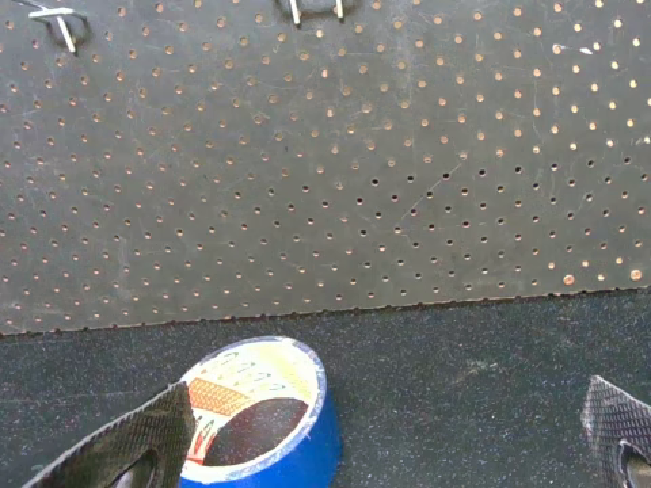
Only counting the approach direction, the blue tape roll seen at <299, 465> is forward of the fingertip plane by 59 mm.
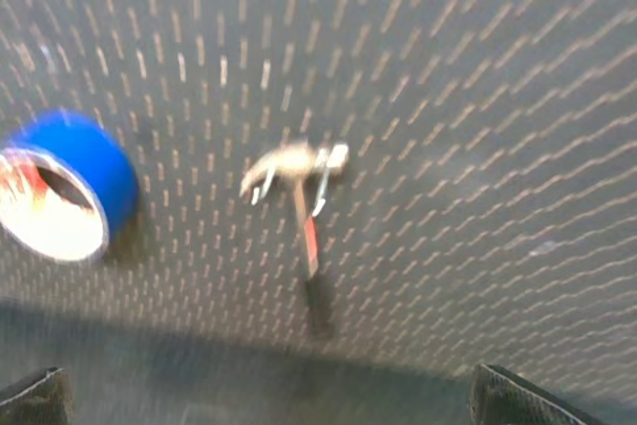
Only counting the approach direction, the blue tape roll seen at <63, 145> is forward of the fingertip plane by 191 mm.
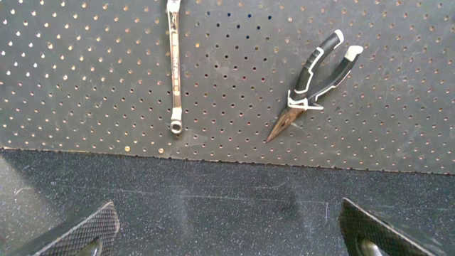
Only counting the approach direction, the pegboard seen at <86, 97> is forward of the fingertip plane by 227 mm.
